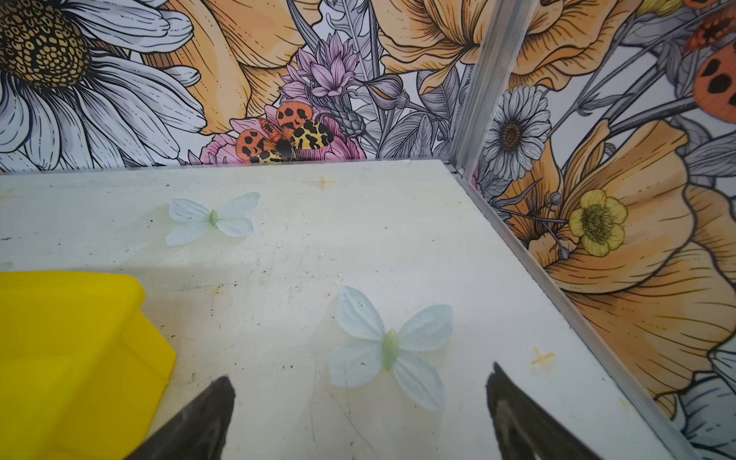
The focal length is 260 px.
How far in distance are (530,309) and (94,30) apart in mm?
549

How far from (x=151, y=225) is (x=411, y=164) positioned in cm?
35.9

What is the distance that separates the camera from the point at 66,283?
142 mm

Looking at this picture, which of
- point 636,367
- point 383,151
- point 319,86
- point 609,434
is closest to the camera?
point 609,434

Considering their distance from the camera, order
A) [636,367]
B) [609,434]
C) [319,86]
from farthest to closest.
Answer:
[319,86] → [636,367] → [609,434]

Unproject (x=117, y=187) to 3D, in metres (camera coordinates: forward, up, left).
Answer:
(0.333, 0.066, 0.316)

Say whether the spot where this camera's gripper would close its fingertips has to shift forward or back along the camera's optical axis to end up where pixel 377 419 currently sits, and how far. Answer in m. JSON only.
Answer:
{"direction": "forward", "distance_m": 0.079}

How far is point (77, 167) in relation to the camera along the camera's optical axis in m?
0.385

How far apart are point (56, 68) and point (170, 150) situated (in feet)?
0.422

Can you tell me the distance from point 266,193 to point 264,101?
0.134 m

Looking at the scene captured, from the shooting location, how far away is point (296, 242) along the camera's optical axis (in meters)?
0.287

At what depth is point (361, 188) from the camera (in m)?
0.367

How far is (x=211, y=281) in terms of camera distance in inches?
9.58

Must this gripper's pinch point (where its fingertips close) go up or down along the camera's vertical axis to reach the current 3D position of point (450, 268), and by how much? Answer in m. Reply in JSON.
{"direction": "up", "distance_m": 0.023}

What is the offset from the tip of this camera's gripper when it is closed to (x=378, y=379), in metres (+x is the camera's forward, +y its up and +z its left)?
(0.097, -0.046, -0.014)

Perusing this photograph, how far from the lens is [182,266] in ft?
0.836

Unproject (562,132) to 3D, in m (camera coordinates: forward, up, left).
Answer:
(0.303, 0.121, -0.238)

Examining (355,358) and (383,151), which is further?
(383,151)

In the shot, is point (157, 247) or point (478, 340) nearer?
point (478, 340)

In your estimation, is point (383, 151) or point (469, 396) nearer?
point (469, 396)

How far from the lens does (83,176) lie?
346mm

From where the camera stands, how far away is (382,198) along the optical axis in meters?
0.352

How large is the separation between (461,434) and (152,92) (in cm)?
49.1

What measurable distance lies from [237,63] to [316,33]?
11.1 centimetres

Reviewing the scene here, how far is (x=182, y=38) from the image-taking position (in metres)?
0.312

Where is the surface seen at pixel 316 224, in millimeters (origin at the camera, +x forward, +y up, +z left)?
(309, 19, 54)

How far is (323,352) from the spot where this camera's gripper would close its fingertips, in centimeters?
11.6
